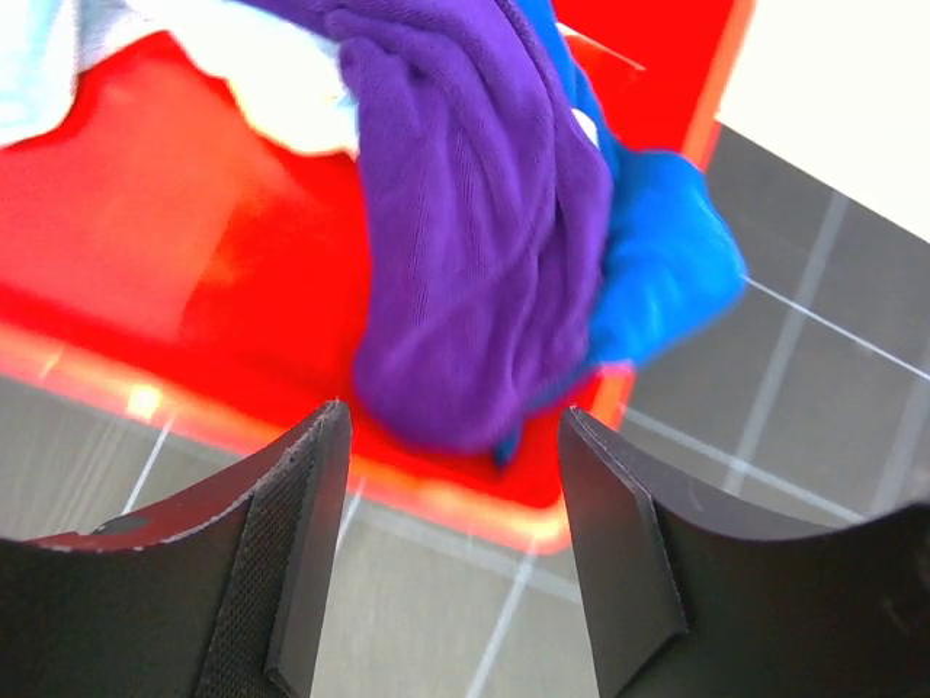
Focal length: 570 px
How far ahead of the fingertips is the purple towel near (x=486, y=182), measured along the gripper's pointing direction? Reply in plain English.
Along where the gripper points, the separation between its tips and the purple towel near (x=486, y=182) is 123 mm.

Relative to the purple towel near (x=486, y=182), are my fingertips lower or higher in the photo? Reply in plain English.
The fingertips are lower in the photo.

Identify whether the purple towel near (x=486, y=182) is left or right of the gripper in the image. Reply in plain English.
Aligning the TCP with the purple towel near (x=486, y=182) requires a shift to the right.

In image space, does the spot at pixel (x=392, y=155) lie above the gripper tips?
Yes.

